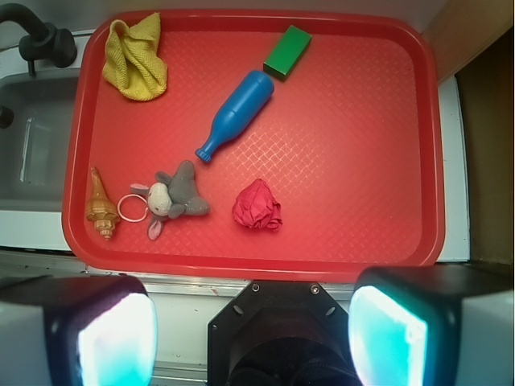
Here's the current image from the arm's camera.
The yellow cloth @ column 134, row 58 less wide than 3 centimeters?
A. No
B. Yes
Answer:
A.
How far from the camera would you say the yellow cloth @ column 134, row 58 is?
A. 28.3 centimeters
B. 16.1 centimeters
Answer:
A.
